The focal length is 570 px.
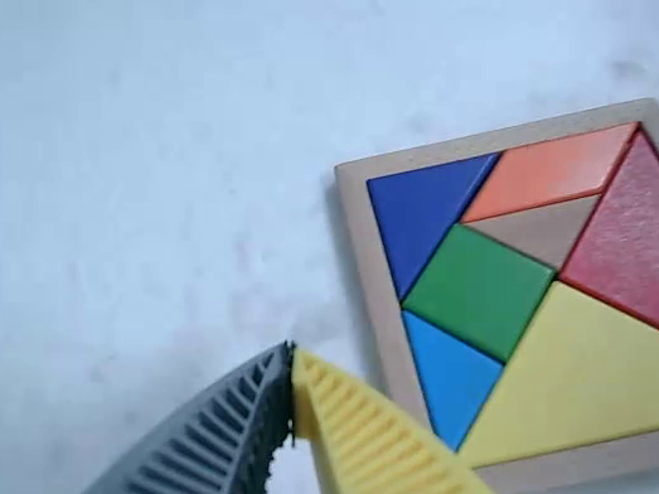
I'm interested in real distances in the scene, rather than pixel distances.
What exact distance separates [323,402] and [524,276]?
96 mm

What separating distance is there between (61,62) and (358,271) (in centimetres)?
17.5

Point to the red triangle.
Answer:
(658,243)

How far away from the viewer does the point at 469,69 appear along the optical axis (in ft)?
0.767

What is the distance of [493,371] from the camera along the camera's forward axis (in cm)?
16.5

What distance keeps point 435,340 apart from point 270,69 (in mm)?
139

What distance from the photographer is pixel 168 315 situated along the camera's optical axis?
19.3cm

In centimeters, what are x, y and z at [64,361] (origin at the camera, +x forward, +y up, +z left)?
(18.8, -3.8, 8.8)

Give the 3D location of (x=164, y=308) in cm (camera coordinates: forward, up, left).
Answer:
(19.4, -2.1, 5.7)

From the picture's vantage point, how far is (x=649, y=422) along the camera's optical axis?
159 mm

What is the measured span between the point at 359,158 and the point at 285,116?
3.8 cm

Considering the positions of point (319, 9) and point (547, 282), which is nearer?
point (547, 282)

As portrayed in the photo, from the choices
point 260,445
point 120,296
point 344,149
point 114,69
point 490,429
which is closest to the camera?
point 260,445

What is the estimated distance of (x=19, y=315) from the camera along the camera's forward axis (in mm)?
198

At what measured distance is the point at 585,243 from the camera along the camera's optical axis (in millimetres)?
182

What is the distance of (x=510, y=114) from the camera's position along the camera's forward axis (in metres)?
0.220

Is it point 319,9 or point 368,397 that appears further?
point 319,9

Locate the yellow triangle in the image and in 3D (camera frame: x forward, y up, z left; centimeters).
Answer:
[604, 377], at (16.6, -3.8, -8.0)

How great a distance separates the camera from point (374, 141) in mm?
220
